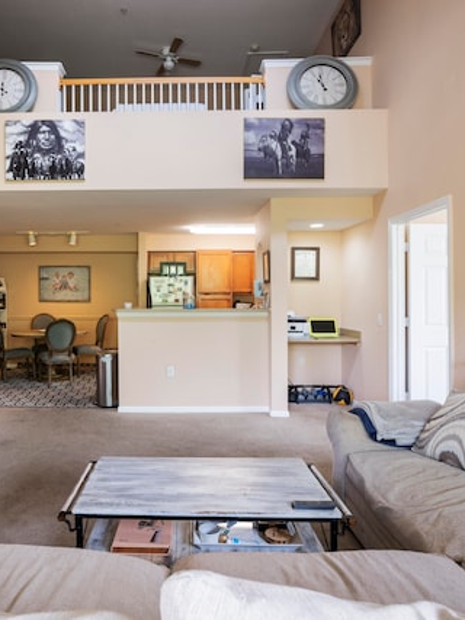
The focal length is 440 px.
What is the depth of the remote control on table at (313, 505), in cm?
175.8
